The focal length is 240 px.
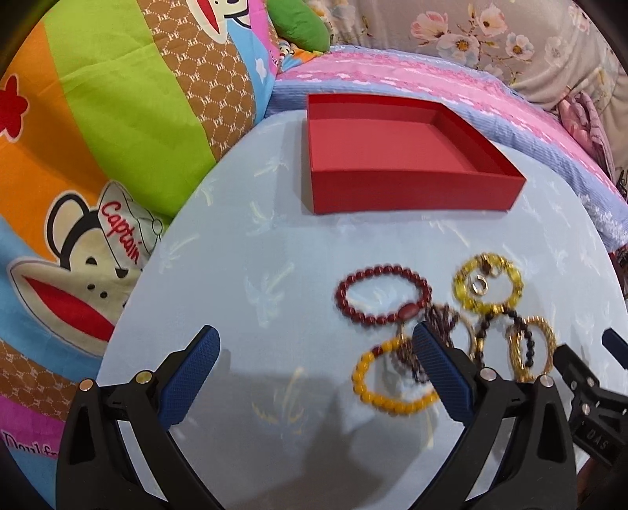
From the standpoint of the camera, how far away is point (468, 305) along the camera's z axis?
0.159 m

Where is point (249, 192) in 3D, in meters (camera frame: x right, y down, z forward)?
(-0.069, -0.067, 0.248)

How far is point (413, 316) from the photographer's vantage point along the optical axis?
0.513 feet

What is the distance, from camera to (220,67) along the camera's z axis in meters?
0.253

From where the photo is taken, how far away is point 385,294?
17.2 centimetres

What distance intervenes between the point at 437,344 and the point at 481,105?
0.624m

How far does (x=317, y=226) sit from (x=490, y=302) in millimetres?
167

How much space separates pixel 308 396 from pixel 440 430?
9.2 cm

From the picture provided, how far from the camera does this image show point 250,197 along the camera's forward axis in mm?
243

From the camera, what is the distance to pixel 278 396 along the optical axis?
0.435ft

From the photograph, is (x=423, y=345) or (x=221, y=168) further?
(x=221, y=168)

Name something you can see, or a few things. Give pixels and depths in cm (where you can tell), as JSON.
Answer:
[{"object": "yellow stone bracelet", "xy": [489, 283]}, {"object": "dark red bead bracelet", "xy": [383, 294]}, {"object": "gold bangle", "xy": [515, 354]}, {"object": "amber bead bracelet", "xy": [389, 377]}, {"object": "empty red box", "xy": [400, 157], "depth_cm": 28.3}]

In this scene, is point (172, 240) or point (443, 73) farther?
point (443, 73)

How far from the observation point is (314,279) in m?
0.183

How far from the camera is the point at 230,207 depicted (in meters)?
0.235

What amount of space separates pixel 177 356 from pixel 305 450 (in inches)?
3.82

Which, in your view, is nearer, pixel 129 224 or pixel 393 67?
pixel 129 224

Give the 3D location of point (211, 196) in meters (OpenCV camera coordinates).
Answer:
(-0.115, -0.066, 0.249)
